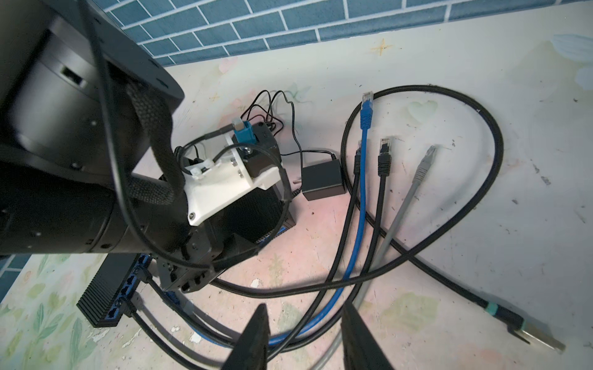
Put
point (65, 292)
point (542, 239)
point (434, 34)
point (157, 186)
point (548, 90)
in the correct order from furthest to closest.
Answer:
point (65, 292), point (434, 34), point (548, 90), point (542, 239), point (157, 186)

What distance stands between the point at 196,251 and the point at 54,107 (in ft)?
0.378

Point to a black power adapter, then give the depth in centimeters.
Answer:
(322,179), 24.8 centimeters

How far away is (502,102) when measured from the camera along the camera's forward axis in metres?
0.236

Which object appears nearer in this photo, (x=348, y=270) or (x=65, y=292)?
(x=348, y=270)

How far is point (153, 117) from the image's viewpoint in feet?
0.343

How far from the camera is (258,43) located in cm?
47.8

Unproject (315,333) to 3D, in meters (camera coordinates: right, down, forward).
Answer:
(0.013, 0.131, 0.209)

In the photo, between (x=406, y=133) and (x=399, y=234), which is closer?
(x=399, y=234)

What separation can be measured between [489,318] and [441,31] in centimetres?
34.6

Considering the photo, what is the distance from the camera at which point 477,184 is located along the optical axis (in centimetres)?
21.3

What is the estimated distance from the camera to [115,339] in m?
0.296

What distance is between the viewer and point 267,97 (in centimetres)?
38.3

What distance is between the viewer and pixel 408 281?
203mm

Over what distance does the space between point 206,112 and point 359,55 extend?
31.2 centimetres

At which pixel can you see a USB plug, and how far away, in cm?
(542, 339), 15.2 cm

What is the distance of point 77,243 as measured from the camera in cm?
12.1

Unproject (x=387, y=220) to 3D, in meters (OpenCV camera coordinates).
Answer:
(0.095, 0.027, 0.231)

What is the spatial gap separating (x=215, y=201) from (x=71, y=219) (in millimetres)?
78
